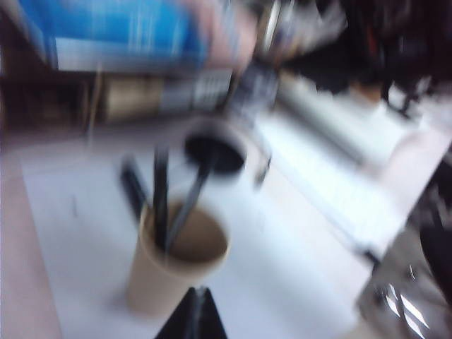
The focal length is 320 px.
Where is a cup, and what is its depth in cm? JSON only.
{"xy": [162, 277], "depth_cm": 23.7}
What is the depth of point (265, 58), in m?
0.620
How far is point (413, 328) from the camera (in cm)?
159.5
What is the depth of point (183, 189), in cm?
43.1
